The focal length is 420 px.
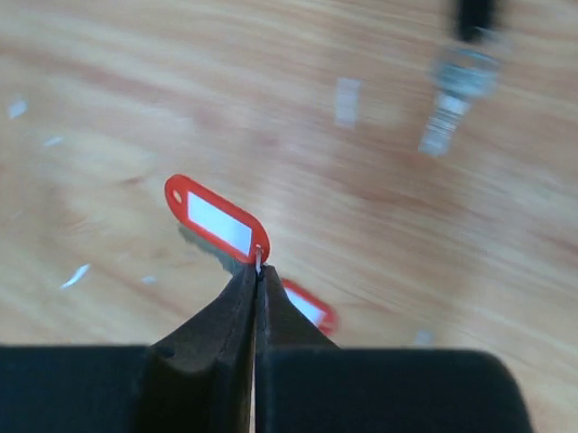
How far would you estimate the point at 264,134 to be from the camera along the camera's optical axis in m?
0.253

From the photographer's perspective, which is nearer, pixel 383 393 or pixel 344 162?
pixel 383 393

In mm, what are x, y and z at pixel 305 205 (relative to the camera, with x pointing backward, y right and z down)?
(-254, 10, -7)

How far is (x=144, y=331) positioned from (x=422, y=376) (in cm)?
31.8

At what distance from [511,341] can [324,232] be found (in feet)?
0.389

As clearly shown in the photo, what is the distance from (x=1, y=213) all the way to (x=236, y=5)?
262 mm

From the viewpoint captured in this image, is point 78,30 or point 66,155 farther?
point 66,155

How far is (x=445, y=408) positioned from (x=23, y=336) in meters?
0.429

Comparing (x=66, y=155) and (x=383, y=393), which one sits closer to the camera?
(x=383, y=393)

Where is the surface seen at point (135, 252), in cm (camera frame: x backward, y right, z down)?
(-30.4, -11.2, 2.6)

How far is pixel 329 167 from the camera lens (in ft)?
0.802

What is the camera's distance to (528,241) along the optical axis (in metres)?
0.219

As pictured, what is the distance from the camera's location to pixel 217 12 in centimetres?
24.8

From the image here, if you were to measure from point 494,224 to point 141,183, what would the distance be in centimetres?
22.2

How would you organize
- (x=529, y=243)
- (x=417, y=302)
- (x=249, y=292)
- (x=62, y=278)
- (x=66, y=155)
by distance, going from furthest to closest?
(x=62, y=278), (x=66, y=155), (x=417, y=302), (x=529, y=243), (x=249, y=292)

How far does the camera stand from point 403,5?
0.215 metres

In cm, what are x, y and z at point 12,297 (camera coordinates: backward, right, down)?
(-36.1, -24.4, 7.1)

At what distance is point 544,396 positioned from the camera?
9.12 inches

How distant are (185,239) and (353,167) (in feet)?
0.411

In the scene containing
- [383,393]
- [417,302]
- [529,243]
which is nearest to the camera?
[383,393]

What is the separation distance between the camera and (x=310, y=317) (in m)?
0.266

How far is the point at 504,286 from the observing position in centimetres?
22.7

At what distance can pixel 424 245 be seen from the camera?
9.29 inches
